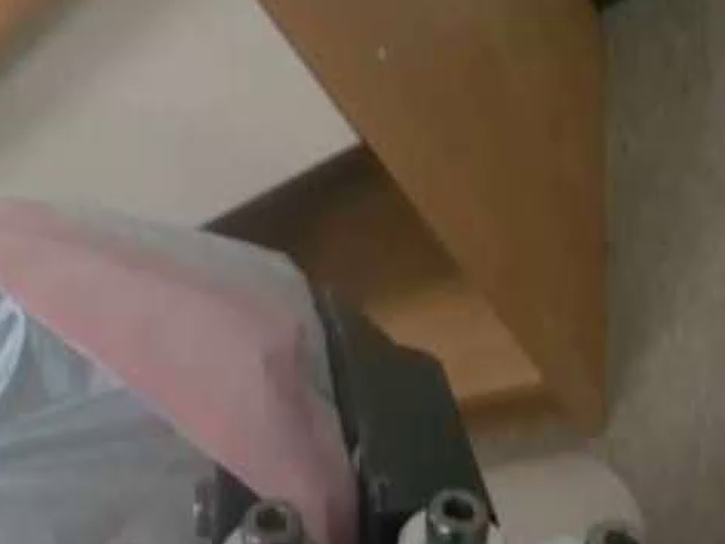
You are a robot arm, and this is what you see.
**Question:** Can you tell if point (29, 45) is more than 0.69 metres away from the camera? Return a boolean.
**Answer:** False

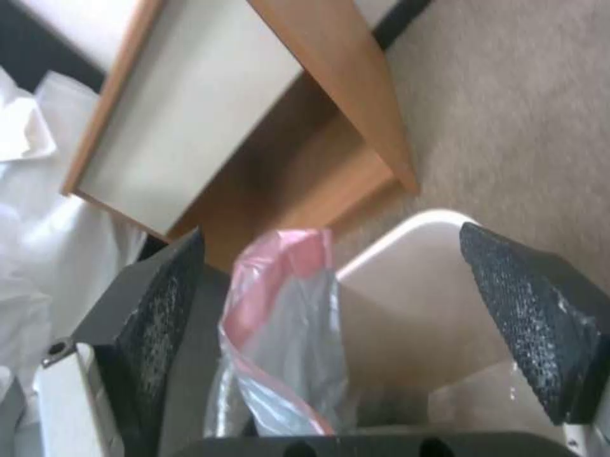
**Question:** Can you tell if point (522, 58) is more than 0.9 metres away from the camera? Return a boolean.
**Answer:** False

